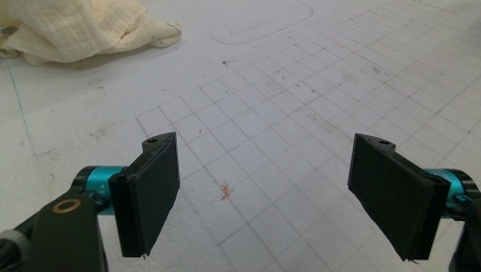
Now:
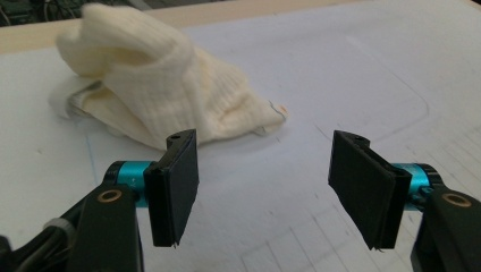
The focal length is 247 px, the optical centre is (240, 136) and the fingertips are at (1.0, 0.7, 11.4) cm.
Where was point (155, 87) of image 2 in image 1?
[45, 2]
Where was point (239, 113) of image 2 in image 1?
[138, 32]
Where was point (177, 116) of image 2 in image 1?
[73, 27]
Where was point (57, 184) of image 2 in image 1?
out of view
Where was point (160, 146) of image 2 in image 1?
[68, 59]
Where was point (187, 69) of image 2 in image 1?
out of view
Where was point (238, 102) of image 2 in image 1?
[135, 22]
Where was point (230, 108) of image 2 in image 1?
[130, 29]
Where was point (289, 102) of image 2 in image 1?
[182, 18]
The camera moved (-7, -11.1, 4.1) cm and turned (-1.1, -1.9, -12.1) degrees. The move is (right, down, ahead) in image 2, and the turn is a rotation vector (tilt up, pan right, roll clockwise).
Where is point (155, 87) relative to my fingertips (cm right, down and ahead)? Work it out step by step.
Match in image 1: (45, 2)
Lens distortion: small
With the camera's turn undone = (45, 2) rotated by (1.1, 1.9, 12.1) degrees = (88, -38)
Shift in y = -38 - 87 = -125 px
Pixels from centre = -38 - 136 = -174 px
Depth = (focal length * move down - pixels from centre * move ahead) / shift = (247 * (-11.1) - (-174) * 4.1) / (-125) = (-2741.7 - (-713.4)) / (-125) = -2028.3 / (-125) = 16.2 cm
Right of the camera = (x - centre x) * depth / focal length = (155 - 240) * 16.2 / 247 = -5.6 cm
Down from the camera = (y - centre y) * depth / focal length = (87 - 136) * 16.2 / 247 = -3.2 cm
Offset = (right, down, depth) - fingertips = (-5.6, -3.2, 16.2) - (1.0, 0.7, 11.4) = (-6.6, -3.9, 4.8) cm
Would closing now pinch that exact spot? no
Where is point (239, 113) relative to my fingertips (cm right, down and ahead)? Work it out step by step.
Match in image 1: (138, 32)
Lens distortion: small
With the camera's turn undone = (138, 32) rotated by (1.1, 1.9, 12.1) degrees = (171, 9)
Shift in y = 9 - 113 = -104 px
Pixels from centre = 9 - 136 = -127 px
Depth = (focal length * move down - pixels from centre * move ahead) / shift = (247 * (-11.1) - (-127) * 4.1) / (-104) = (-2741.7 - (-520.7)) / (-104) = -2221 / (-104) = 21.4 cm
Right of the camera = (x - centre x) * depth / focal length = (239 - 240) * 21.4 / 247 = -0.1 cm
Down from the camera = (y - centre y) * depth / focal length = (113 - 136) * 21.4 / 247 = -2.0 cm
Offset = (right, down, depth) - fingertips = (-0.1, -2.0, 21.4) - (1.0, 0.7, 11.4) = (-1.1, -2.7, 10.0) cm
Would closing now pinch that exact spot? no
